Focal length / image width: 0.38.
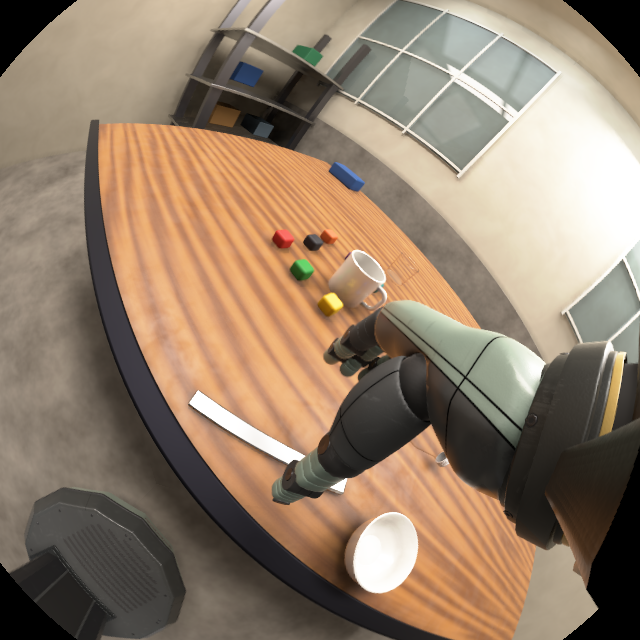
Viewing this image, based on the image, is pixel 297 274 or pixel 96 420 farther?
pixel 96 420

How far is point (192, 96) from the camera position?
1.604 metres

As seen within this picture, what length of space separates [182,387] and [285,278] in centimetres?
31.0

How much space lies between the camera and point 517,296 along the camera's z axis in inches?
63.25

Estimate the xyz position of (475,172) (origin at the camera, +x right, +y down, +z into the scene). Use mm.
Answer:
(1325, -1257, 1494)

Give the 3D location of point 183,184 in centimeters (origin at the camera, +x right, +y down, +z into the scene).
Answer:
(-35.4, -35.2, 49.1)

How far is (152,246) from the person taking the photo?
1.133 ft

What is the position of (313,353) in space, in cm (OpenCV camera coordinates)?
(-1.1, 5.9, 42.4)

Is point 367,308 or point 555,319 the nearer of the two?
point 367,308

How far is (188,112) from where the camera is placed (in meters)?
1.765

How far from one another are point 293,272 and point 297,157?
3.730 ft

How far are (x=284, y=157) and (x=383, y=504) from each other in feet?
4.725

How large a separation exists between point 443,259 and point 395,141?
122.6cm

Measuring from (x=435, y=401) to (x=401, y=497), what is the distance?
405mm

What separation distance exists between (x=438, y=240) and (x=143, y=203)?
82.73 inches

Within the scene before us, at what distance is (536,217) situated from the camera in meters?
1.300

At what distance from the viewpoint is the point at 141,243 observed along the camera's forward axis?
1.094ft

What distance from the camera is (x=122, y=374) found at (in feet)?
0.698

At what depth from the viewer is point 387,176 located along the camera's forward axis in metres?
1.928

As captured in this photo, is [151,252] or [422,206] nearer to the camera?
[151,252]

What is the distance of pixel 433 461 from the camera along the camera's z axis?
42.8cm

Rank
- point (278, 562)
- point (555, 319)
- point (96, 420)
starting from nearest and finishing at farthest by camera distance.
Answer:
point (278, 562), point (96, 420), point (555, 319)

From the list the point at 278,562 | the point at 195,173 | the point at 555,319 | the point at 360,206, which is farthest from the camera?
the point at 555,319
